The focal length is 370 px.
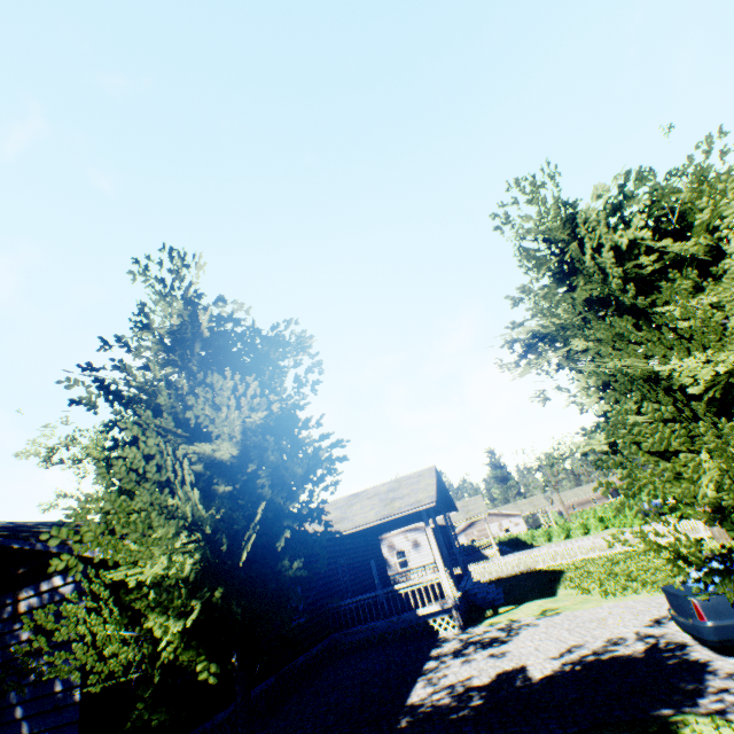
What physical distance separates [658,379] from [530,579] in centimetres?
2092

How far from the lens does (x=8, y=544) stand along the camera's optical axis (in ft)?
23.3

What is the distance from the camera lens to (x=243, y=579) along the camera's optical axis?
4.19 metres

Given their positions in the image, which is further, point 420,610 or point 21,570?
point 420,610

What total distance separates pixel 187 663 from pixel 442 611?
40.3 ft

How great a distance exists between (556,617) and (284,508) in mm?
12431

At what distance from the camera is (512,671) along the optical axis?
28.3 feet

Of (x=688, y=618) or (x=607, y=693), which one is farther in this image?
(x=688, y=618)

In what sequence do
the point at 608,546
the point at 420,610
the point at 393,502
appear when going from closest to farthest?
the point at 608,546, the point at 420,610, the point at 393,502

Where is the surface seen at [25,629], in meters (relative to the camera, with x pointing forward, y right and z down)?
(3.60, -3.35, 2.57)

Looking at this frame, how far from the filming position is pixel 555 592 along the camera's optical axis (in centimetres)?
1570

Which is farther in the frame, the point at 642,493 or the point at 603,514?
the point at 642,493

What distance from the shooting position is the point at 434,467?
19875 mm

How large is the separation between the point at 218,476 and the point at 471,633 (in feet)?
39.4

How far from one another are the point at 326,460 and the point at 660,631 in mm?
10439

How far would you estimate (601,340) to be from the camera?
489cm

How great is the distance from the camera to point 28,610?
701 cm

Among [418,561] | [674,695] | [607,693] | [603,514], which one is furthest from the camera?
[603,514]

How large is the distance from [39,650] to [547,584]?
1925 centimetres

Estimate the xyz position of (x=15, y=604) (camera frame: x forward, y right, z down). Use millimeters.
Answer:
(7145, -6843, 4633)

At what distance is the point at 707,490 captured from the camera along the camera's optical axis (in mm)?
3684

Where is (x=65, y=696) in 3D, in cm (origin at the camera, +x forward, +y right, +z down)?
(615, -505, 553)

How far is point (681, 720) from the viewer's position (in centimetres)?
530
